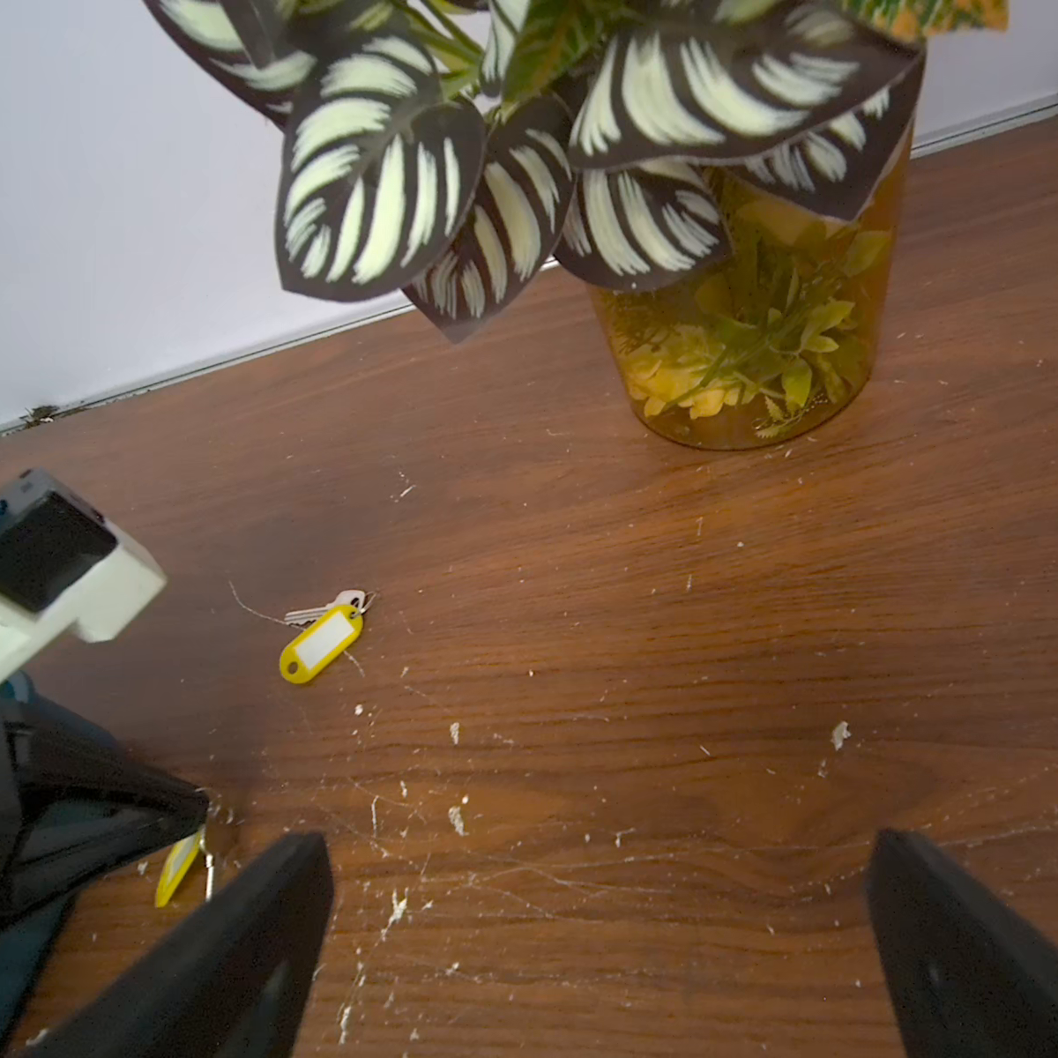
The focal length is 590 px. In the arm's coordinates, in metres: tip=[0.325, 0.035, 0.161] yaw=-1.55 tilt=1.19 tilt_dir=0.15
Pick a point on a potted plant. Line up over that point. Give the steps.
Potted plant: pixel (747, 350)
Going straight down, the gripper lands at: (725, 980)
Offset right in the image ≈ 0.052 m
Offset up in the image ≈ 0.214 m
Image right, in the arm's axes = (cos(yaw), sin(yaw)) = (cos(-1.55), sin(-1.55)) = (0.021, -1.000)
Image up, in the arm's axes = (-sin(yaw), cos(yaw)) = (1.000, 0.021)
Move = offset right × image right + offset up × image up = 0.052 × (0.021, -1.000) + 0.214 × (1.000, 0.021) = (0.215, -0.048) m
New position = tip + move = (0.325, 0.035) + (0.215, -0.048) = (0.540, -0.013) m
Distance to move = √(0.215² + (-0.048)²) = 0.220 m
Lined up before the move (within 0.02 m)? 0.220 ≥ 0.02, so no
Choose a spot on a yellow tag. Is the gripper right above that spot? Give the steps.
Yellow tag: pixel (175, 871)
Going straight down, the gripper lands at: (725, 980)
Offset right in the image ≈ -0.241 m
Offset up in the image ≈ 0.042 m
Image right, in the arm's axes = (cos(yaw), sin(yaw)) = (cos(-1.55), sin(-1.55)) = (0.021, -1.000)
Image up, in the arm's axes = (-sin(yaw), cos(yaw)) = (1.000, 0.021)
Move = offset right × image right + offset up × image up = -0.241 × (0.021, -1.000) + 0.042 × (1.000, 0.021) = (0.037, 0.242) m
New position = tip + move = (0.325, 0.035) + (0.037, 0.242) = (0.362, 0.277) m
Distance to move = √(0.037² + 0.242²) = 0.245 m
Lined up (within 0.02 m)? 0.245 ≥ 0.02, so no
